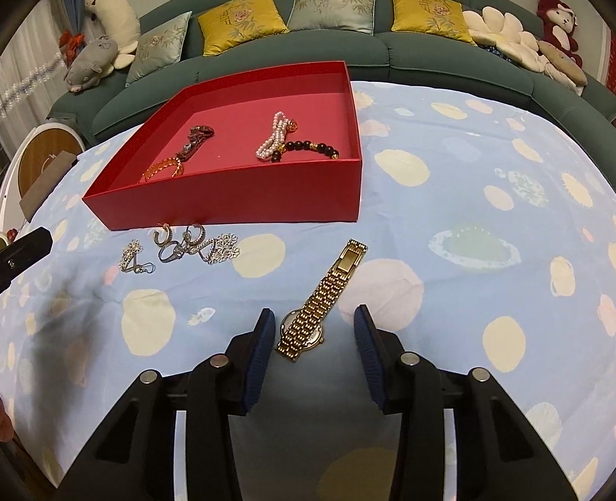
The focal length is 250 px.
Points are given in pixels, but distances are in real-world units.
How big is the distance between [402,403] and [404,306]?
67 mm

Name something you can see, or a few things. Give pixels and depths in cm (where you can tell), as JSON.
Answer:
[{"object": "red box", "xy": [233, 207], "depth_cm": 15.5}, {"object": "gold watch", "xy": [318, 306], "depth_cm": 12.8}, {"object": "ring", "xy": [177, 252]}]

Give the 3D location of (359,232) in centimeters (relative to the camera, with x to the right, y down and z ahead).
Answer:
(3.2, -1.1, 15.3)

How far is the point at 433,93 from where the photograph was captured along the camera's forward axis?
282 millimetres

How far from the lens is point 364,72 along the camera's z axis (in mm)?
667

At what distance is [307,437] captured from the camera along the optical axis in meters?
0.091

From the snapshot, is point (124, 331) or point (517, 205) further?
point (517, 205)

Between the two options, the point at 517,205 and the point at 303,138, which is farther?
the point at 303,138

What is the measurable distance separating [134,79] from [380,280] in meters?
1.590

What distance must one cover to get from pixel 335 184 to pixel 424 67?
33.45 inches

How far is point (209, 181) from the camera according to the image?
0.136 meters

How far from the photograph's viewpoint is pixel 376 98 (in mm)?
269

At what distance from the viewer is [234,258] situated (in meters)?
0.154

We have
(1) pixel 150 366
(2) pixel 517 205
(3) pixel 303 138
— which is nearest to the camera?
(1) pixel 150 366

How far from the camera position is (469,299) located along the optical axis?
0.388 ft

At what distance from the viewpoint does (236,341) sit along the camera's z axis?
0.092 metres

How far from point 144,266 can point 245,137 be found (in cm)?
16.7

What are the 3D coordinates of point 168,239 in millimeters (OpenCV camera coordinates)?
(-108, -9, 170)
